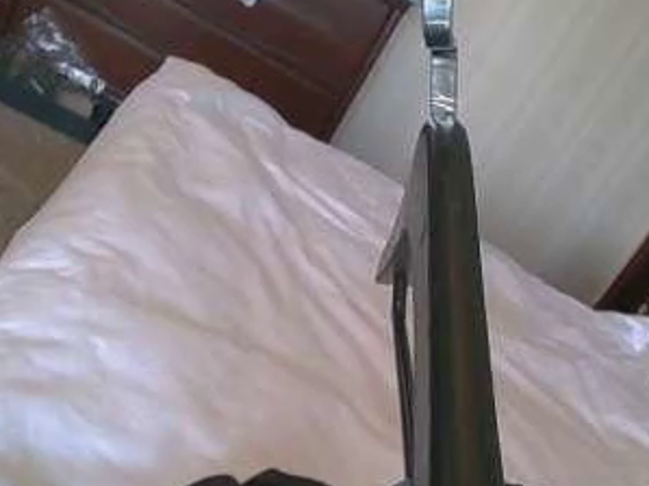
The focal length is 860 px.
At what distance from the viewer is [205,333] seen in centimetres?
79.3

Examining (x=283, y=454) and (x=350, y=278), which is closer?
(x=283, y=454)

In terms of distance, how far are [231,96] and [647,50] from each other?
2611 mm

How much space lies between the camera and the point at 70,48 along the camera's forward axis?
2.996 metres

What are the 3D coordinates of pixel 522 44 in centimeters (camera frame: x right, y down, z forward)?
(82.5, -82.3, 357.5)

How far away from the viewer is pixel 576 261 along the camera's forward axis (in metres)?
3.941

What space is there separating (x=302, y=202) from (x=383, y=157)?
2.427 metres

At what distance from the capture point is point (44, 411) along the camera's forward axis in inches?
23.50

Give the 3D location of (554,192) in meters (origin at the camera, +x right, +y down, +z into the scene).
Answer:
(1.039, -0.229, 3.814)

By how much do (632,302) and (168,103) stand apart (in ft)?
10.100

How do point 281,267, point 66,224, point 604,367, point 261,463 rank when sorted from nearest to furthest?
1. point 261,463
2. point 66,224
3. point 281,267
4. point 604,367

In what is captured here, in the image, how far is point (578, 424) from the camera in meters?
1.130

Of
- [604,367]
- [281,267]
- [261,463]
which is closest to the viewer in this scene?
[261,463]

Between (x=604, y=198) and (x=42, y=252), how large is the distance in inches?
133.76

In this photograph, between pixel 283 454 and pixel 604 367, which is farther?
pixel 604 367

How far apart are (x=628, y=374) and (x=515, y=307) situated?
0.271m

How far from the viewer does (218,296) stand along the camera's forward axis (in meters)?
0.874

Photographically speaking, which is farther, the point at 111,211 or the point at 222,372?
the point at 111,211

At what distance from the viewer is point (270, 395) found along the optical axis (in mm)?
751

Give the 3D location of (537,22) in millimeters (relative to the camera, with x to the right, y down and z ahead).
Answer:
(882, -907, 3547)

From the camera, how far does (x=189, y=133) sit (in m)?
1.298

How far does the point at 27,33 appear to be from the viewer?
2930 mm

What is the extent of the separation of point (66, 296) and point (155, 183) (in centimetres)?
34.1
